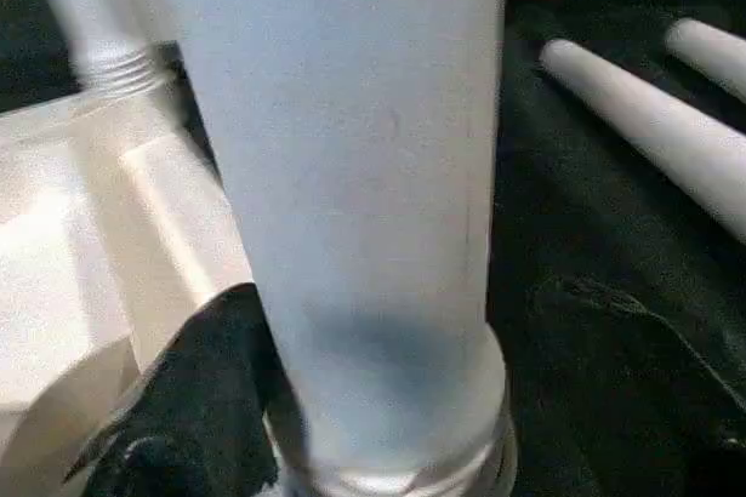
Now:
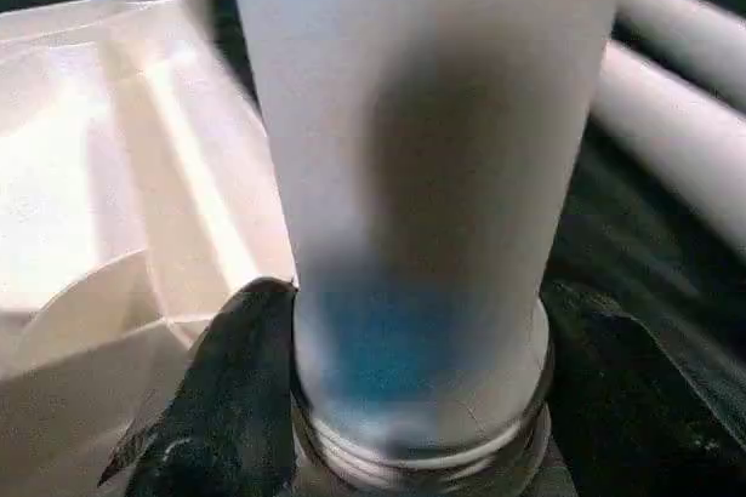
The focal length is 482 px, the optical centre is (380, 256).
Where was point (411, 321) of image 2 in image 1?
moved
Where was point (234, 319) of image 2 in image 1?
on the gripper
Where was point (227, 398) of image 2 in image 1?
on the gripper
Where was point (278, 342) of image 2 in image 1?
on the gripper
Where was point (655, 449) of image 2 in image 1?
on the gripper
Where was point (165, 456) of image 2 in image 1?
on the gripper
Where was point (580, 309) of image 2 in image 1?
on the gripper
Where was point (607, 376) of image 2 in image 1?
on the gripper
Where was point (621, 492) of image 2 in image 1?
on the gripper
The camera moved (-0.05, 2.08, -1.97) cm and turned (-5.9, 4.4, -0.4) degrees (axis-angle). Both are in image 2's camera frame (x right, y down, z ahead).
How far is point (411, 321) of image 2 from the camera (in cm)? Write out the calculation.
Match in image 1: it moved, so can't triangulate
Depth ≈ 6.3 cm
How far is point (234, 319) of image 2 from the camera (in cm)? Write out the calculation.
Match in image 1: it moves with the camera, so can't triangulate
Depth ≈ 8.0 cm
